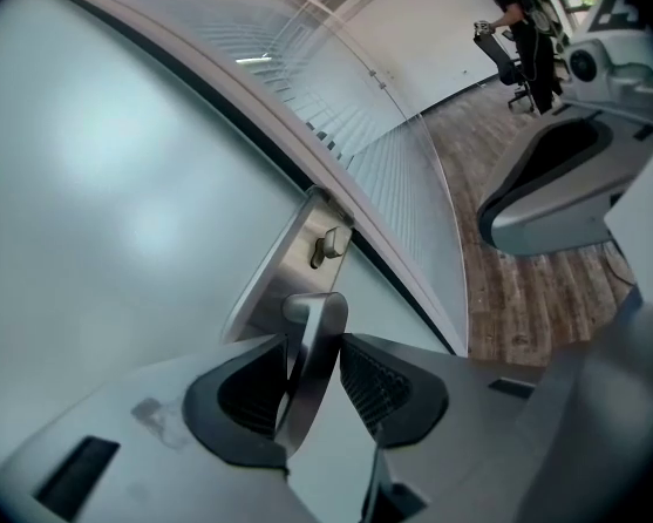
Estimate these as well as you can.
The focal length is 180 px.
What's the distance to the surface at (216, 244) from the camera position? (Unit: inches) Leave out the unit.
5.0
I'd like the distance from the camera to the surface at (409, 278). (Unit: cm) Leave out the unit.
28.7
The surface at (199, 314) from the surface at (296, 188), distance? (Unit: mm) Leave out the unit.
159
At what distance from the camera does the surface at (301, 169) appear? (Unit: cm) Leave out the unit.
17.3
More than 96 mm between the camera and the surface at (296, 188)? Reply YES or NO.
YES
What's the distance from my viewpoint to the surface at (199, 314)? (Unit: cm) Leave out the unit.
11.1
